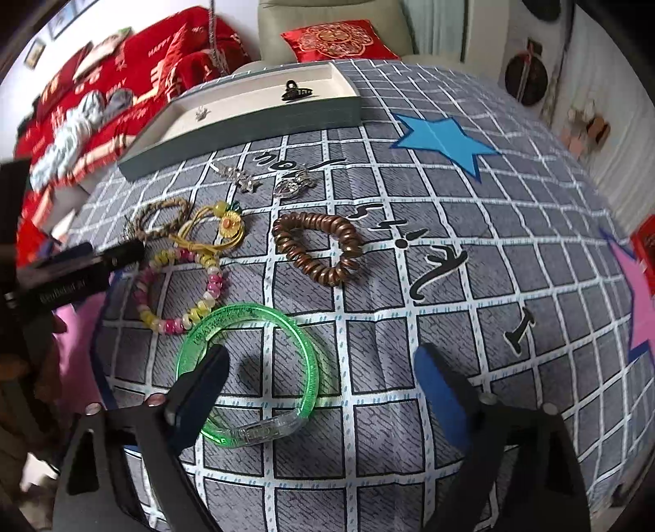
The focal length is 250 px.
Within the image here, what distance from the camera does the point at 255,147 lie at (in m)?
0.222

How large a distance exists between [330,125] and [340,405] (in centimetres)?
24.6

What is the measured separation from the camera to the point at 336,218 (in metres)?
0.141

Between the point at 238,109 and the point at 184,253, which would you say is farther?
the point at 238,109

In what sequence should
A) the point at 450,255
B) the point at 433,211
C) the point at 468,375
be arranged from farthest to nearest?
the point at 433,211 > the point at 450,255 > the point at 468,375

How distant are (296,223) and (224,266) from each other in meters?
0.054

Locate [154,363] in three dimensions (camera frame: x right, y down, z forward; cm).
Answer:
(-10.2, 5.2, 12.5)

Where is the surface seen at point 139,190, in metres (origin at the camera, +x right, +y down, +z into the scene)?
(-0.207, -0.102, 0.221)

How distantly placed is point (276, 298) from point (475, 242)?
0.134m

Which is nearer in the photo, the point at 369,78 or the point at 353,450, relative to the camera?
the point at 353,450

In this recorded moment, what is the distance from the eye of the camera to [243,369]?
12.2 cm

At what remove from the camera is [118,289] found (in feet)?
0.508

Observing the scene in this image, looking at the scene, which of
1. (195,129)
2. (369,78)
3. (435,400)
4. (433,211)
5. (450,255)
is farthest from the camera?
(369,78)

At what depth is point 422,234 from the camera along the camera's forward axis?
0.497 ft

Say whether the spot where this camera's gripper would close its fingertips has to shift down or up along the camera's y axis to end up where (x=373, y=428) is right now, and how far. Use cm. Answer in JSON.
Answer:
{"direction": "down", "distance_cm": 3.3}

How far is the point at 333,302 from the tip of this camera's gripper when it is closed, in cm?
2.6

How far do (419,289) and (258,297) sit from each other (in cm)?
9.1

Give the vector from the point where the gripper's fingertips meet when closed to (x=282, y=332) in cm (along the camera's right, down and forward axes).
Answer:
(-2.1, -0.9, 0.1)

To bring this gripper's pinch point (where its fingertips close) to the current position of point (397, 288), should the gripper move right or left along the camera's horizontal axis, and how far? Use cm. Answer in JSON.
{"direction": "right", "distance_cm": 4.1}

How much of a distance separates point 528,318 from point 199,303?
0.202 meters

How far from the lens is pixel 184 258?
0.522 feet

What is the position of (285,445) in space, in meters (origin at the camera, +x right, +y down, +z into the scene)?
(-0.017, 0.080, 0.102)

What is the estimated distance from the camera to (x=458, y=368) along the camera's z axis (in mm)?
111

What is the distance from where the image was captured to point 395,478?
3.44 inches

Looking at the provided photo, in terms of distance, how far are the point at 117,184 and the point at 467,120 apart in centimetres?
48.2

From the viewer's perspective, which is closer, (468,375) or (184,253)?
(468,375)

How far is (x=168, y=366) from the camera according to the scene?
12.4 centimetres
